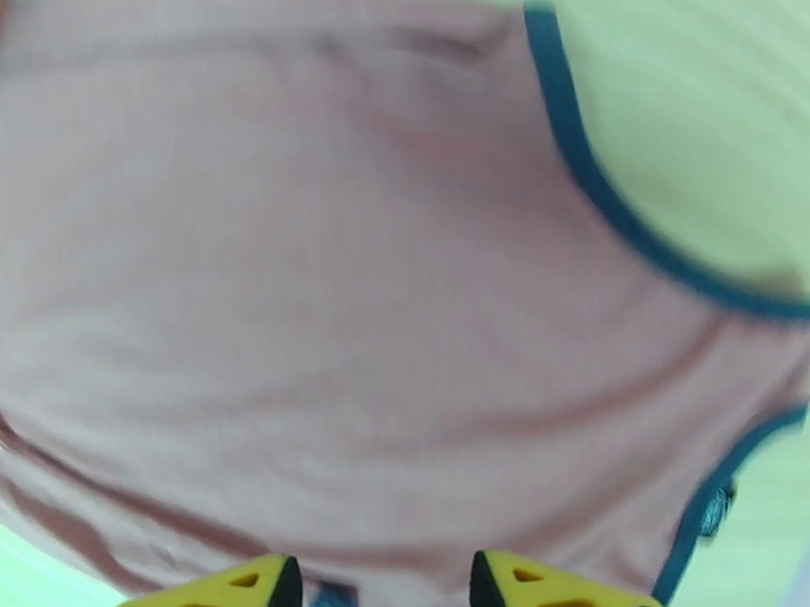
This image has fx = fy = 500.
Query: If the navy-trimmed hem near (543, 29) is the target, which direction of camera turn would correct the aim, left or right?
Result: right
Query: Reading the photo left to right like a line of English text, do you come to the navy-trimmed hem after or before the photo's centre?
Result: after
